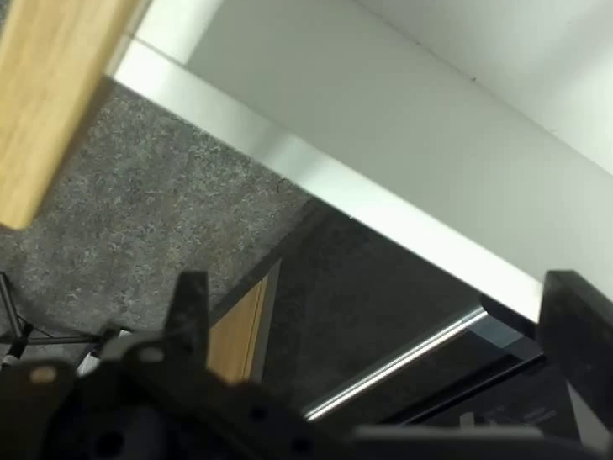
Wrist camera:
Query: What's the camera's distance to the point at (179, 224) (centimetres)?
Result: I'd estimate 130.6 centimetres.
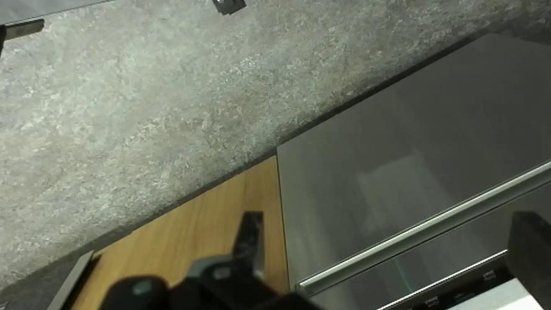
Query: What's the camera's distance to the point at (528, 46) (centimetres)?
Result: I'd estimate 91.4 centimetres.
